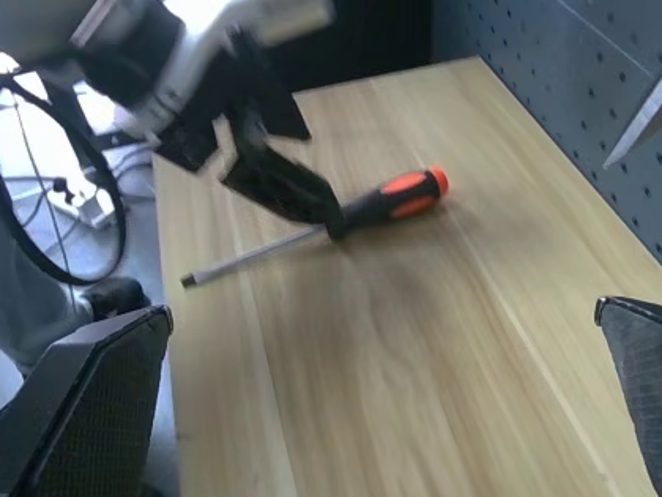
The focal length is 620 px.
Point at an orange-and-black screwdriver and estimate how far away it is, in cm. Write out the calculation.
Position in the image: (412, 193)
Edge pixels: (183, 285), (446, 179)
Size in the image = √((446 − 183)² + (285 − 179)²) = 284 px
Real size ≈ 18.0 cm
Distance from the camera = focal length × real size / size in the image = 620 × 18.0 / 284 = 39.3 cm
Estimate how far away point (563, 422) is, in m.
0.297
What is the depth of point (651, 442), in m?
0.090
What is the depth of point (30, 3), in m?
0.226
